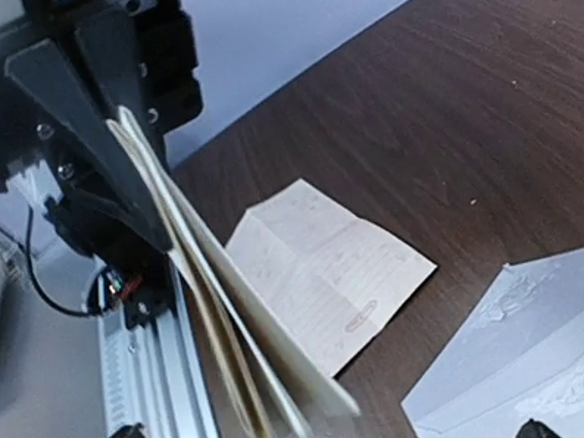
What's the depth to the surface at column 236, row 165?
around 62.3cm

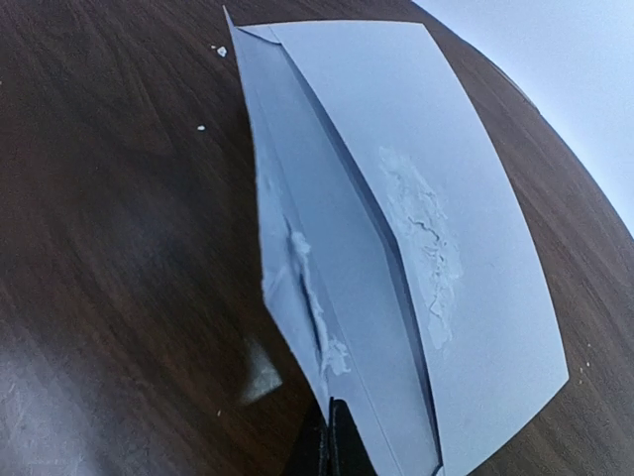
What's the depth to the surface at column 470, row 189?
around 16.3cm

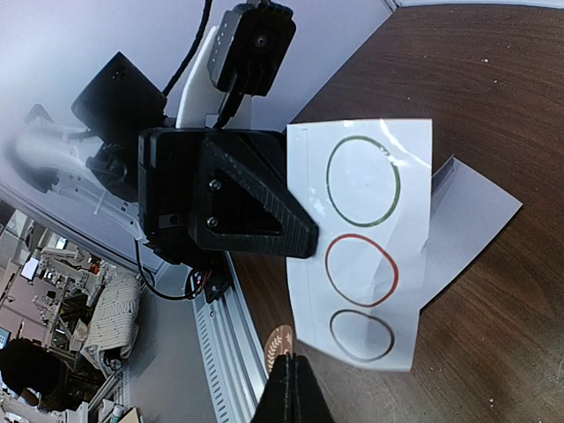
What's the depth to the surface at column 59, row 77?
around 48.3cm

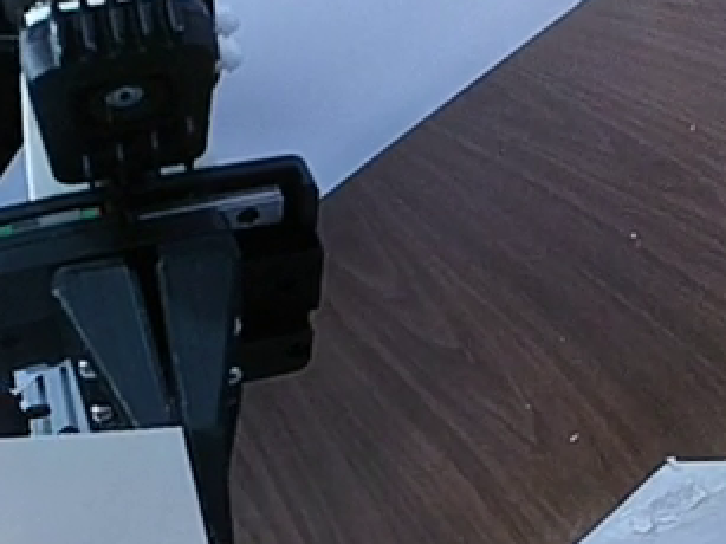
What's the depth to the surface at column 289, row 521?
around 47.9cm

